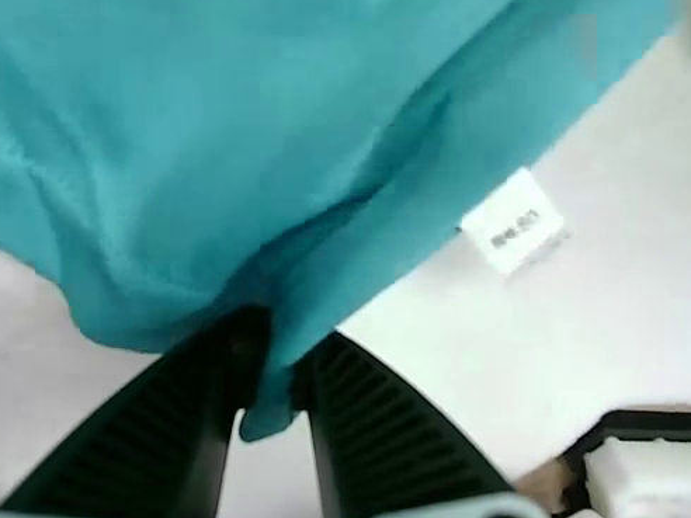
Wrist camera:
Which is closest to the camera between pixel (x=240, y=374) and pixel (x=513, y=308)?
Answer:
Pixel (x=240, y=374).
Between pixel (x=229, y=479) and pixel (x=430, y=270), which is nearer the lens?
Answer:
Pixel (x=430, y=270).
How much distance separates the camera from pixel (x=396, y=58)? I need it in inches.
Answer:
4.6in.
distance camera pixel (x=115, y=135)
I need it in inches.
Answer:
4.6in.
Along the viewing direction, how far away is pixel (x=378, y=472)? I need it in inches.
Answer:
3.5in.
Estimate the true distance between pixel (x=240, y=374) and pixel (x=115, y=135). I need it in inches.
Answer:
2.0in.
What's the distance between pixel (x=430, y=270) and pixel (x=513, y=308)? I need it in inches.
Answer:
1.0in.
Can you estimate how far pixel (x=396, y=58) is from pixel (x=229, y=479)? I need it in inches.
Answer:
4.7in.
